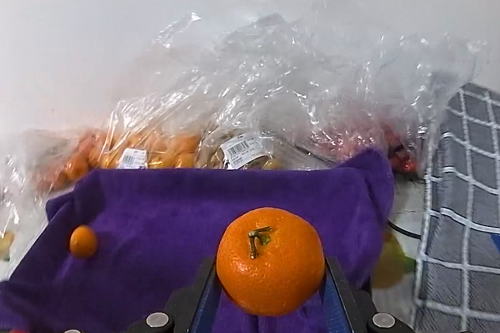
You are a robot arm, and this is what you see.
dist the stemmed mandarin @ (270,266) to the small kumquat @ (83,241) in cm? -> 24.7
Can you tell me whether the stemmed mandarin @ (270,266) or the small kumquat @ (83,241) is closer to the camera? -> stemmed mandarin
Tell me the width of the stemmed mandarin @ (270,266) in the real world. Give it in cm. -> 4.0
